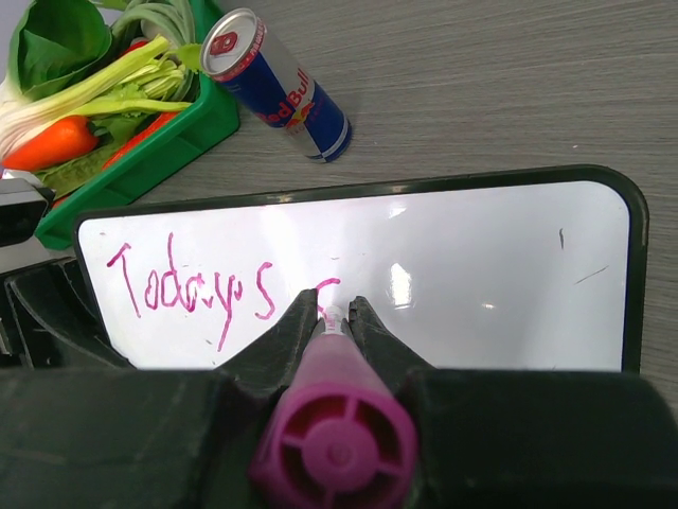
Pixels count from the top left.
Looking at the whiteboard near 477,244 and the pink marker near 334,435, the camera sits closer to the pink marker.
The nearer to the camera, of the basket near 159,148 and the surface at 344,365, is the surface at 344,365.
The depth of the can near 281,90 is 29.4 centimeters.
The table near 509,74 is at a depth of 31.4 centimeters.
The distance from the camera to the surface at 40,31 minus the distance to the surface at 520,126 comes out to 11.9 centimeters.
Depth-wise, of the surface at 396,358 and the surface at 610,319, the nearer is the surface at 396,358.
